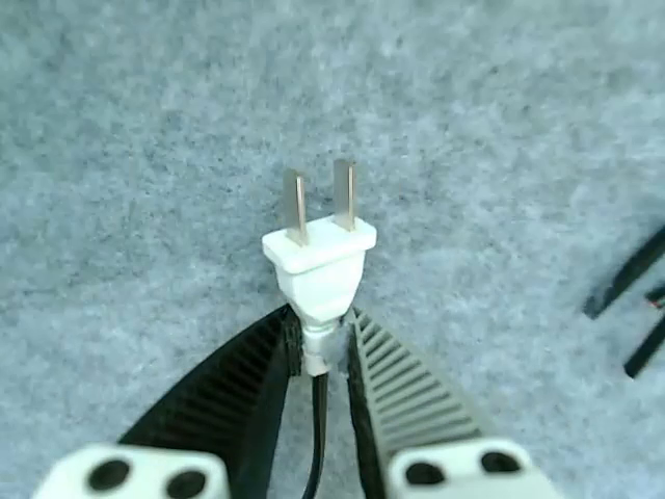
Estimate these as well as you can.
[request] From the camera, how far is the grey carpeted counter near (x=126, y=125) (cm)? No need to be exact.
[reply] Roughly 11 cm
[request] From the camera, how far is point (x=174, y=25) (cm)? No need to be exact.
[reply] Roughly 10 cm
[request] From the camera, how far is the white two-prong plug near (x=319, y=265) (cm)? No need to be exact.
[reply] Roughly 10 cm
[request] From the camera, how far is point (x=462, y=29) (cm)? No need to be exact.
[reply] Roughly 10 cm
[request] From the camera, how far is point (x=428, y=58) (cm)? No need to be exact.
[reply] Roughly 10 cm
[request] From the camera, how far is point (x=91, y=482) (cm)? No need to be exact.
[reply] Roughly 7 cm
